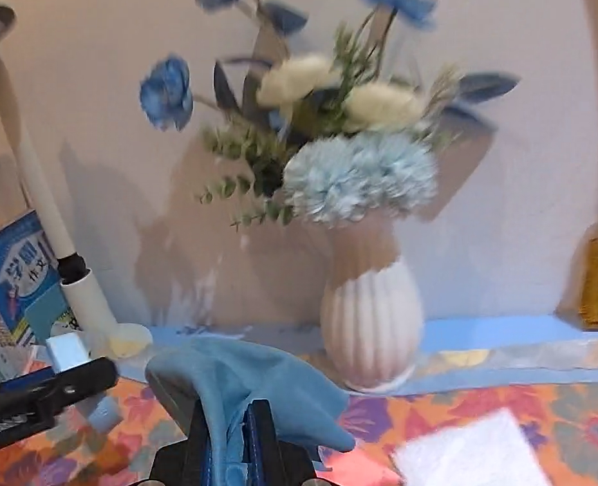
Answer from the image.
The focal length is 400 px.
(1) closer to camera: the white napkin at (475, 468) or the white desk lamp at (28, 163)?
Solution: The white napkin
(2) I need the actual distance from the white desk lamp at (28, 163) to the white napkin at (475, 468), not the on-screen one. Report lengths in millimeters. A rough figure will do.
Solution: About 517mm
(3) Could you tell me how far apart the surface at (10, 355) and the surface at (432, 427) really are? Report lengths in millimeters. A rough figure will do.
Solution: About 493mm
(4) Does the surface at (10, 355) fall at a range of less than 200mm from the camera?
Solution: No
(5) Measure how far the surface at (4, 252) and the surface at (69, 362) are from each other. Report lengths in millimeters. A rough figure will do.
Solution: About 303mm
(6) I'm trying to tell which is farther from the camera, the surface at (151, 119) or the surface at (4, 252).
Solution: The surface at (4, 252)
